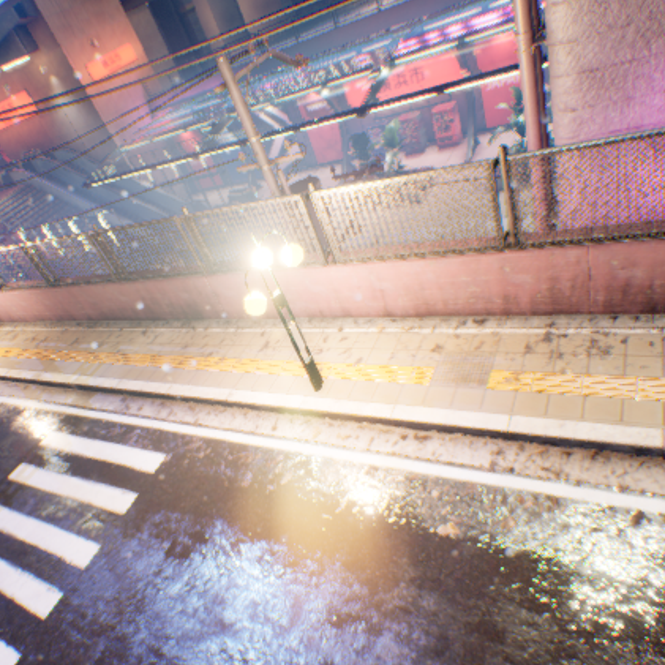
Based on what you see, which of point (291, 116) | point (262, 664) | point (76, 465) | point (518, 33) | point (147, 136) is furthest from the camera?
point (291, 116)

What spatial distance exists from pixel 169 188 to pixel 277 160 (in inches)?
1208

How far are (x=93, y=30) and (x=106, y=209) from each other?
11357mm

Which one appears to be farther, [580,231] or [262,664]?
[580,231]

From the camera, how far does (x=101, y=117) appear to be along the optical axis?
32.1 metres

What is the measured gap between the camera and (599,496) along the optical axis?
16.8 ft

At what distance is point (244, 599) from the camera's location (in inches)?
208

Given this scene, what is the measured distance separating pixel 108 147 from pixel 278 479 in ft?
112

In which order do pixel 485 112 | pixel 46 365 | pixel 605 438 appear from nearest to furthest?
pixel 605 438
pixel 46 365
pixel 485 112

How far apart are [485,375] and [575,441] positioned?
1.34m

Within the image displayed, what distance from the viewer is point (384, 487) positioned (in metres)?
5.91

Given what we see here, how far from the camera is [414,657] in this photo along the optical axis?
4.43m

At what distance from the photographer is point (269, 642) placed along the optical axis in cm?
486

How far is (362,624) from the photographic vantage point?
4.76 m

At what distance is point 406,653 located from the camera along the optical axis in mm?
4472

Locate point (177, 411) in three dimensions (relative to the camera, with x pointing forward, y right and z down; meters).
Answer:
(8.26, -2.65, 1.35)

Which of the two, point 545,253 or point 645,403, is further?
point 545,253

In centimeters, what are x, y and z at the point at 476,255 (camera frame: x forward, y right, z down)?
(683, 181, -98)

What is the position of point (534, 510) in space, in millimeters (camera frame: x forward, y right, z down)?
(5186, 1970, 1785)

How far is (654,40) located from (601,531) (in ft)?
17.4

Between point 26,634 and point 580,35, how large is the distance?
9.73 metres

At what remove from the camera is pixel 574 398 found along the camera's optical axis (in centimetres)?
585
